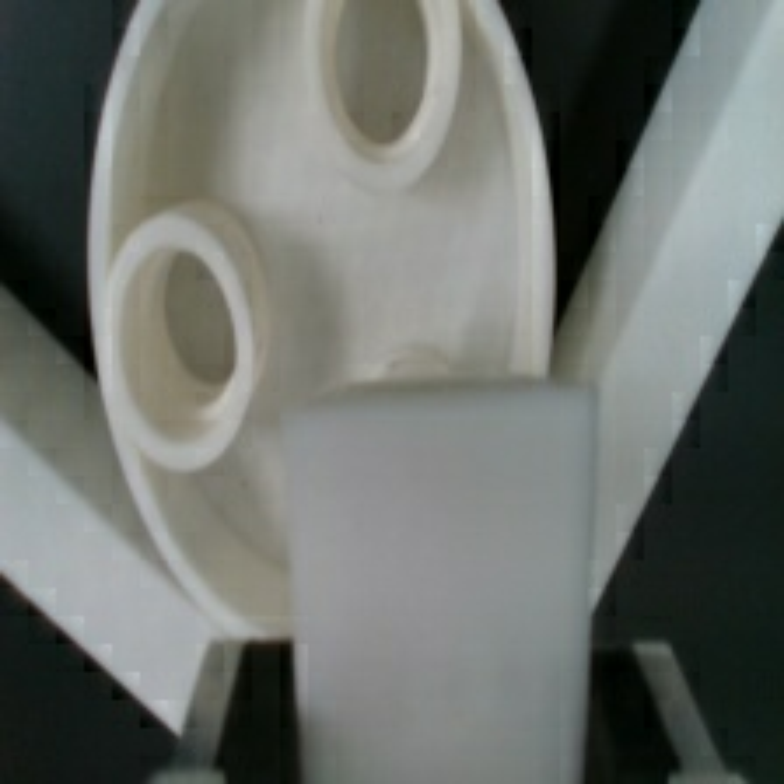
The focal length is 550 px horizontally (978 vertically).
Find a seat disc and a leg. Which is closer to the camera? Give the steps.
Seat disc: pixel (271, 421), depth ≈ 14.2 cm
Leg: pixel (439, 561), depth ≈ 6.6 cm
Compare the depths: 6.6 < 14.2
Answer: leg
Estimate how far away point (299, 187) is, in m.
0.13
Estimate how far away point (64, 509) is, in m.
0.12
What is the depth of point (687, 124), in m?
0.12
